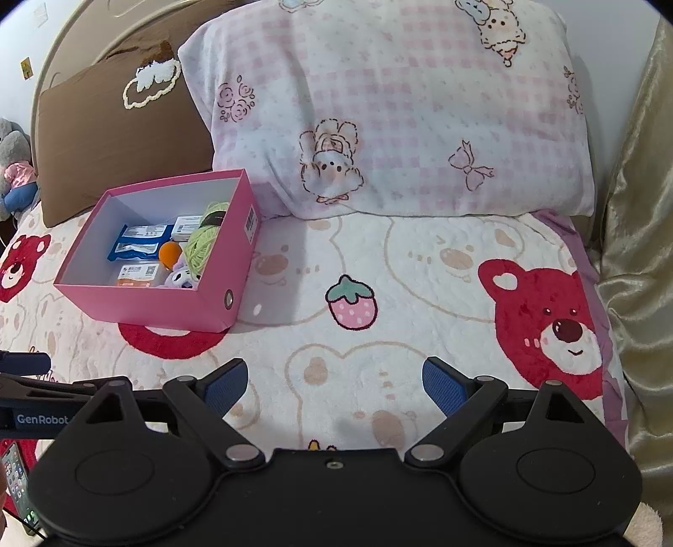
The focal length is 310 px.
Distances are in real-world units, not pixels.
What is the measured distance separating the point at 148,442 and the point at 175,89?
1.962 feet

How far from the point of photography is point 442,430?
6.6 cm

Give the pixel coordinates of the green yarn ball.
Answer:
[202, 246]

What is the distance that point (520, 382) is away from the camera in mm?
317

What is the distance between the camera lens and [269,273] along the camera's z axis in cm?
44.3

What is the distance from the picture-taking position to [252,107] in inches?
16.11

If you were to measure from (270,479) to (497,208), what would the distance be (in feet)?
1.665

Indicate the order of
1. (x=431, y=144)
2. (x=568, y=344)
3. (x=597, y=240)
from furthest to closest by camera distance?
1. (x=597, y=240)
2. (x=431, y=144)
3. (x=568, y=344)

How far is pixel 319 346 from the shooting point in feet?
1.235

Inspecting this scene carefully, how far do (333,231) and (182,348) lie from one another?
0.909 feet

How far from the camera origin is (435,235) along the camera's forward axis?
0.449 m

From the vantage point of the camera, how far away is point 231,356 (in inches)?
14.73

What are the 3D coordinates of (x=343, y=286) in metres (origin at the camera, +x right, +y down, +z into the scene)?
(0.012, -0.006, 0.419)

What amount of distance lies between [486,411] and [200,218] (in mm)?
514

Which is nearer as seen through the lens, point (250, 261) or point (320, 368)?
point (320, 368)

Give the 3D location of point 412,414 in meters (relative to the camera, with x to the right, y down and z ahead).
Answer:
(0.085, 0.134, 0.316)

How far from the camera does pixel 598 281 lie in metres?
0.376

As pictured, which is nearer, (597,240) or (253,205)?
(253,205)
